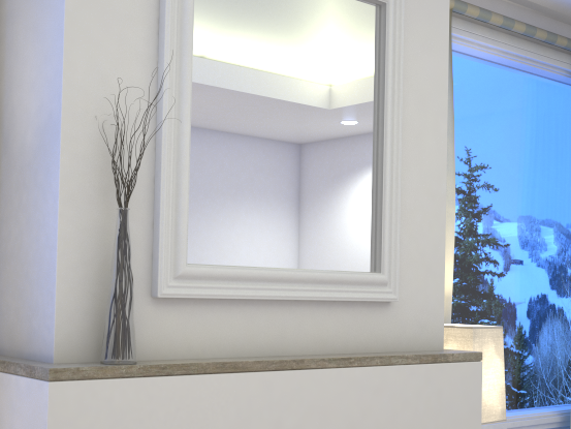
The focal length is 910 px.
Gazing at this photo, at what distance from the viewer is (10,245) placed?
7.08 ft

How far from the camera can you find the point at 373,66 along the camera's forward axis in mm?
2670

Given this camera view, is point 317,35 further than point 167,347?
Yes

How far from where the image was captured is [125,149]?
2.11 metres

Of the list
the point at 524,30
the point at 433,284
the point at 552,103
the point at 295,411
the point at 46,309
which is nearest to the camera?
the point at 46,309

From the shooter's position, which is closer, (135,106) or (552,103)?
(135,106)

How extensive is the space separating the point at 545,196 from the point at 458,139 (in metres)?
0.64

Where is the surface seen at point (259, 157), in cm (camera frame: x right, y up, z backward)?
(-7, 15, -237)

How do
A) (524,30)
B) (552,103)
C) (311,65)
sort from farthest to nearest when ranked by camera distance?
(552,103), (524,30), (311,65)

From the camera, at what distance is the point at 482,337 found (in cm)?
301

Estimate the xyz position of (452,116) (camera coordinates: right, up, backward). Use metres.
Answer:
(0.61, 0.36, -3.40)

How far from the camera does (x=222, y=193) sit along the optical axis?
2.28 m

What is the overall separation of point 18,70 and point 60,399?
818 millimetres

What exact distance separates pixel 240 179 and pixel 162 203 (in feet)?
0.85

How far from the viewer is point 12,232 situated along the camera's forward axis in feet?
7.07

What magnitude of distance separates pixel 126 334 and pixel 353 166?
910mm

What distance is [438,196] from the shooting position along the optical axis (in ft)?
9.37

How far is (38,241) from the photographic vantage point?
2051 millimetres

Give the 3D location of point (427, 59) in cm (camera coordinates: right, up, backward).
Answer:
(43, 47, -285)

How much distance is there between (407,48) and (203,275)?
1.04m

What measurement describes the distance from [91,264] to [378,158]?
98 centimetres

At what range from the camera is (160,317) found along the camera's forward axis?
2152 millimetres

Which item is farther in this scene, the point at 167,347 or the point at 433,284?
the point at 433,284
